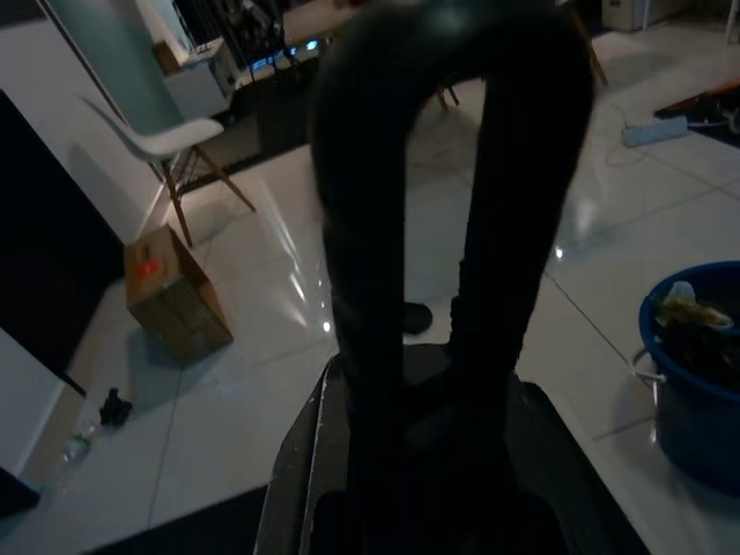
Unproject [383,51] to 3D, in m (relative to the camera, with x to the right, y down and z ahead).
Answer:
(0.002, -0.031, 0.066)

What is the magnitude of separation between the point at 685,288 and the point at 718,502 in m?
0.38

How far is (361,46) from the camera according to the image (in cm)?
6.6

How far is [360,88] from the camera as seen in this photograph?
0.220 feet

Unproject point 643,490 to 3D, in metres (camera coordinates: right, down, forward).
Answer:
(0.486, 0.390, 0.826)

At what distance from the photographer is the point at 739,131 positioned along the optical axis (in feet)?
4.75

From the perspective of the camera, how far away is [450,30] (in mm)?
66

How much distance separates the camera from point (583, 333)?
3.570 ft

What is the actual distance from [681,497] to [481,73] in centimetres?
99.4

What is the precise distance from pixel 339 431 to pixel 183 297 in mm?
1396

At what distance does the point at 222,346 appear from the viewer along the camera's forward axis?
4.943ft

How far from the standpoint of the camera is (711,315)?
0.71 meters

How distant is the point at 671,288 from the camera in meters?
0.75

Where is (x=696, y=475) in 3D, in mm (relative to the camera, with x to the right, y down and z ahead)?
(569, 356, 811)

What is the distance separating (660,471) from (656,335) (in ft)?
0.92

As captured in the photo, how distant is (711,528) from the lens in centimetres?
76.7
